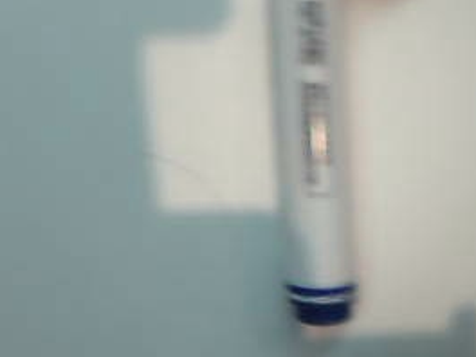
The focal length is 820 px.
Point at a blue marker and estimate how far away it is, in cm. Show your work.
Position in the image: (305, 38)
Edge pixels: (268, 12), (335, 8)
Size in the image = √((335 − 268)² + (12 − 8)²) = 67 px
Real size ≈ 1.5 cm
Depth = focal length × real size / size in the image = 820 × 1.5 / 67 = 18.4 cm
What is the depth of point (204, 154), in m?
0.18
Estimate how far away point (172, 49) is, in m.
0.18
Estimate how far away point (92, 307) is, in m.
0.18
